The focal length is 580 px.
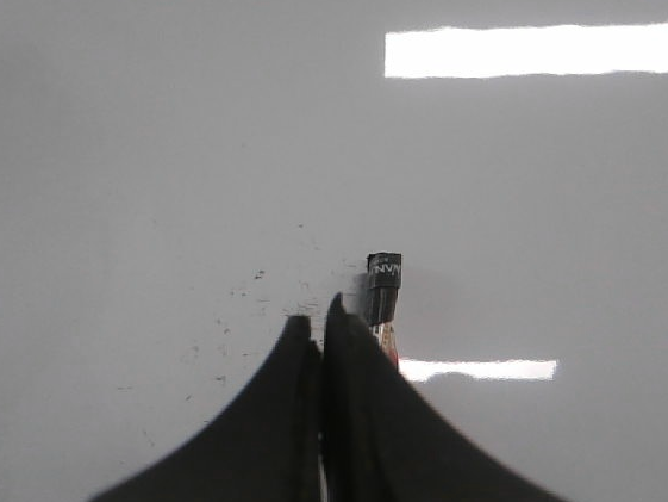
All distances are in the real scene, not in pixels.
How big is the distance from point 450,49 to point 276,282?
0.205m

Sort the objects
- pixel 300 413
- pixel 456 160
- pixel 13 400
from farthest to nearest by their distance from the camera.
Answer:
pixel 456 160 > pixel 13 400 > pixel 300 413

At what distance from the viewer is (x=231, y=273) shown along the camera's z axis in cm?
36.9

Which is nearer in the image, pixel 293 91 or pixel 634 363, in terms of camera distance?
pixel 634 363

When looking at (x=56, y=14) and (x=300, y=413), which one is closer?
(x=300, y=413)

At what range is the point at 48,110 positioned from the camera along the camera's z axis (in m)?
0.389

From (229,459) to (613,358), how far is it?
349 millimetres

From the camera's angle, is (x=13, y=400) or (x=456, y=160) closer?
(x=13, y=400)

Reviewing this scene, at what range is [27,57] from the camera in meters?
0.397

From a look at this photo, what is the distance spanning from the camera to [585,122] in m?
0.401

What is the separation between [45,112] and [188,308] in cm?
16.6

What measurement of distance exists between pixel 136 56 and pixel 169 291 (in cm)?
16.8

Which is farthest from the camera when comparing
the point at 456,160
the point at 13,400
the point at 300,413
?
the point at 456,160

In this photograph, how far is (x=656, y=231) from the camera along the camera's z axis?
384 mm

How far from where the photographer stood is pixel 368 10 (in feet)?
1.363

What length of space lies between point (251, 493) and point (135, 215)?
0.339 meters

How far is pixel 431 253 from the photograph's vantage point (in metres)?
0.376

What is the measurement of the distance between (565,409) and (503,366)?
42 millimetres

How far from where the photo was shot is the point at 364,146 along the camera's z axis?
1.287 feet

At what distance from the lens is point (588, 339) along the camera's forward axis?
366mm

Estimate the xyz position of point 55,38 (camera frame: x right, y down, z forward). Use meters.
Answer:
(-0.194, -0.147, 0.401)

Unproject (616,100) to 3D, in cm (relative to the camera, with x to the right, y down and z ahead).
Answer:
(19.5, -10.4, 40.5)

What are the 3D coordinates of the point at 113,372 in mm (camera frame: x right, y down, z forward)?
(-131, 72, 351)
